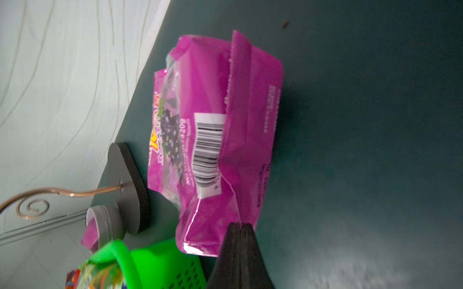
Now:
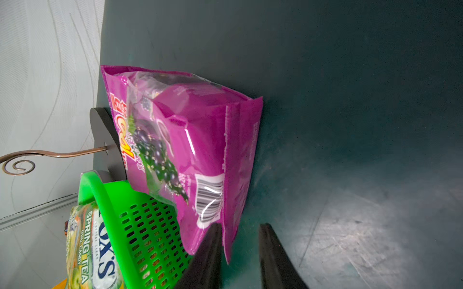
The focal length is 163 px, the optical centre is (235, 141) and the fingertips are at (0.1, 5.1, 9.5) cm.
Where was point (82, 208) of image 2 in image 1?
[99, 275]
